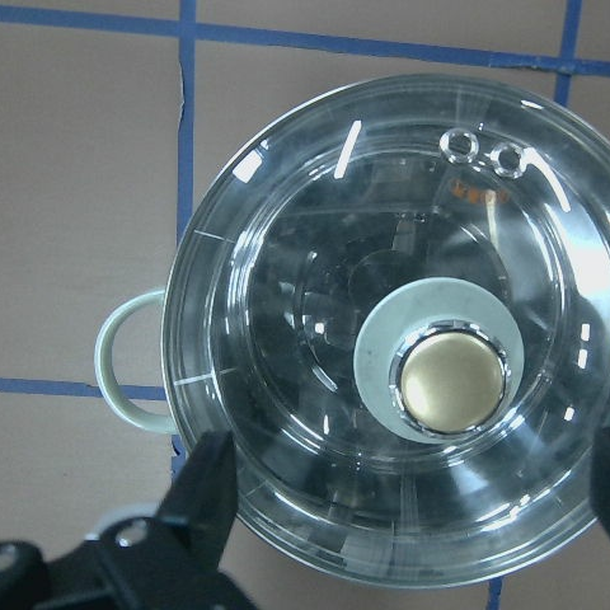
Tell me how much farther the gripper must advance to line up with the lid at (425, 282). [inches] I'd say 3.3 inches.
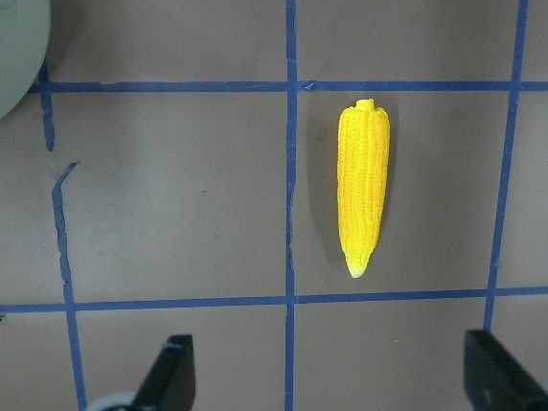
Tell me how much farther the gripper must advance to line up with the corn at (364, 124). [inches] I'd say 10.7 inches.
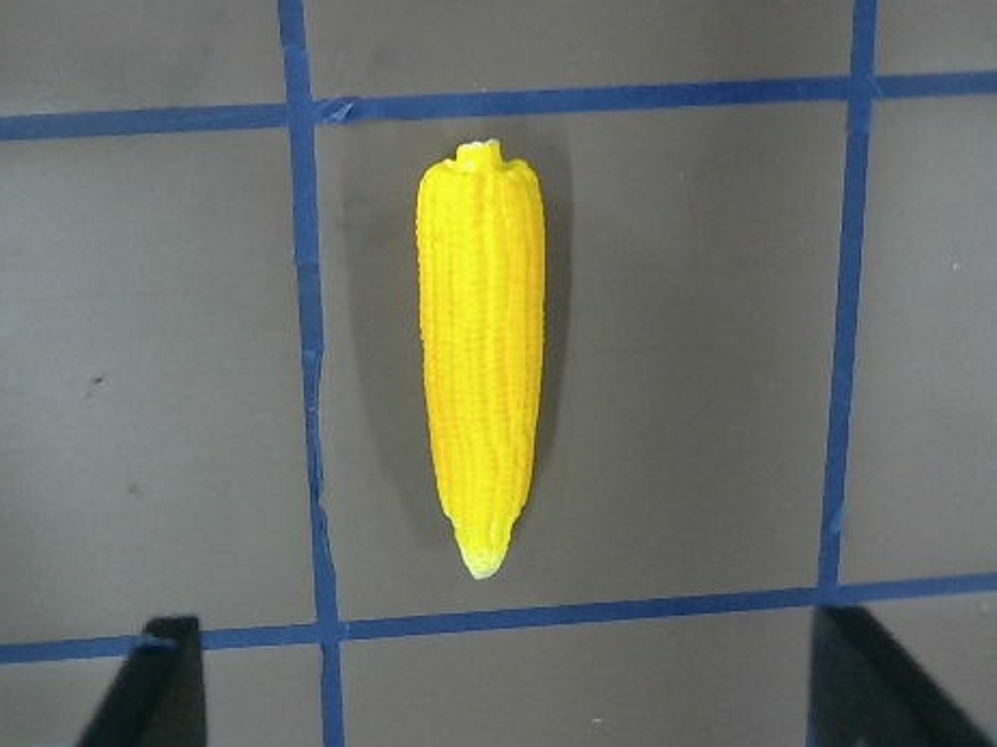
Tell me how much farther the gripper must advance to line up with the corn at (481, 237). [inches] I'd say 8.9 inches.
